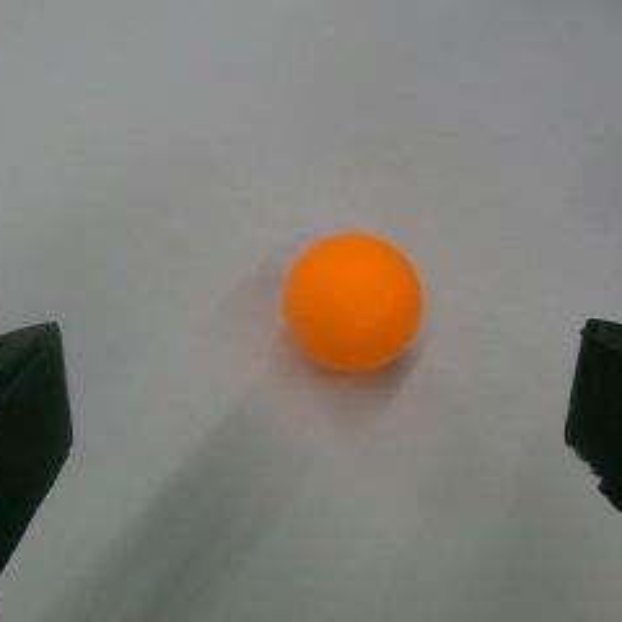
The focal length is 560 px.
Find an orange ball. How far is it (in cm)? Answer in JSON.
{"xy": [351, 286], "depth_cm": 14.8}
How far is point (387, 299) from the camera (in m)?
0.148
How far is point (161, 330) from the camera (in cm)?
17.4
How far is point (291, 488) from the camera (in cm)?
15.0
